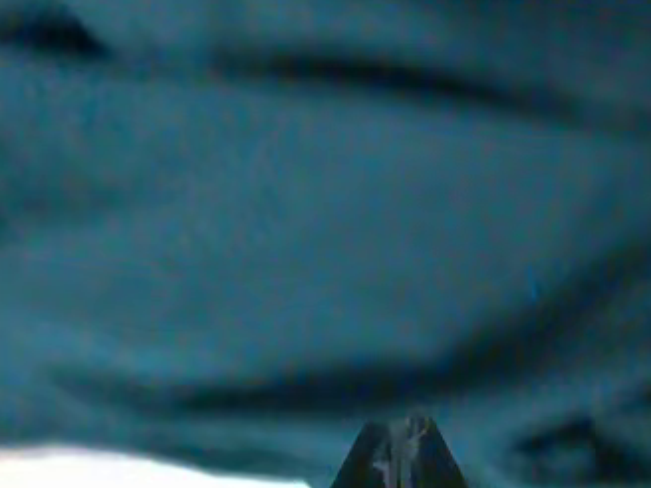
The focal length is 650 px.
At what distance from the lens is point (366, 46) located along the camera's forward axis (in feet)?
0.595

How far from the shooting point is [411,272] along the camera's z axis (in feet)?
0.658

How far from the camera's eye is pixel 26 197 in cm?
21.9

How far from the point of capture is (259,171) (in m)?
0.199

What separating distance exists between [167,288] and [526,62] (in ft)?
0.435

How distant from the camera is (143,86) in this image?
0.656 ft

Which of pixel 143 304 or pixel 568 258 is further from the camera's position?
pixel 143 304

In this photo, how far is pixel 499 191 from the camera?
187 mm

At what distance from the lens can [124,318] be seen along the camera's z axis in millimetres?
222

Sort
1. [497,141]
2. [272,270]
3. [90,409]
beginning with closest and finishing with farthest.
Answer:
[497,141] → [272,270] → [90,409]

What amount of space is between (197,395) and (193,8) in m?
0.125

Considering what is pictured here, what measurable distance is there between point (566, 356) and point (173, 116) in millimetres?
141

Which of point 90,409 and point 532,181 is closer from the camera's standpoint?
point 532,181

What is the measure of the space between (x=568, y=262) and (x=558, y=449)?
0.201ft

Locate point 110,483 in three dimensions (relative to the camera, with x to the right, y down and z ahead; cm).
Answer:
(-7.7, 8.7, 24.5)

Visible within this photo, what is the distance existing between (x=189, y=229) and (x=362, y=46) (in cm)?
7.9

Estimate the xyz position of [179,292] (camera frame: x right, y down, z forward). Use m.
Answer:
(-0.047, 0.016, 0.217)

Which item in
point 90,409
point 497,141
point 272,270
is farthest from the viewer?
point 90,409

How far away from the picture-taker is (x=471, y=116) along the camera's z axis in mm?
182

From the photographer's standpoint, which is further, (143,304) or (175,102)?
(143,304)

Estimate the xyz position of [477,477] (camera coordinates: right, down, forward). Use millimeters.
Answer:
(50, 76, 207)

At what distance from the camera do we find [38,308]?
226mm

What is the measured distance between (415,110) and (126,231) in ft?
0.329
